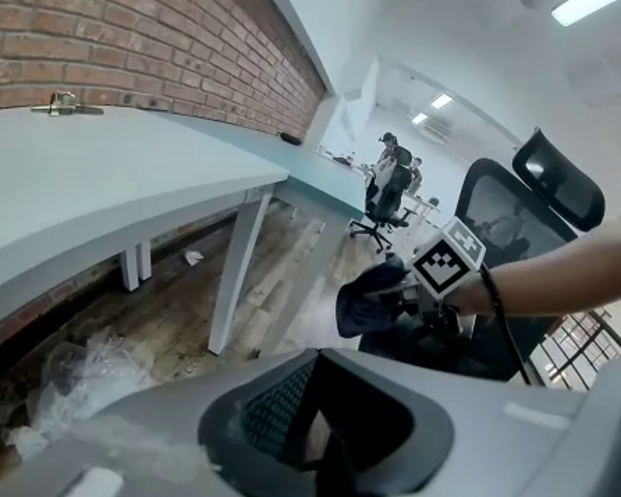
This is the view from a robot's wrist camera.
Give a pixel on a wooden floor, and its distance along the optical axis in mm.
[277, 283], 1323 mm

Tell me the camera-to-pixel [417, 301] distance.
Roughly 286 mm.

